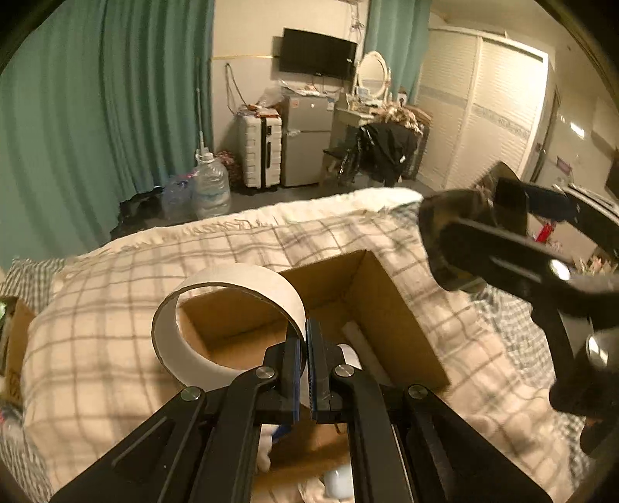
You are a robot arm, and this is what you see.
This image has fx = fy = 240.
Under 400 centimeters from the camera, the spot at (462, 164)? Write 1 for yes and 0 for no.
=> 1
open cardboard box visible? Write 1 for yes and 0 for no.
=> 1
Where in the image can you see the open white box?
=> open white box not found
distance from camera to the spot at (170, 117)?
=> around 147 centimeters
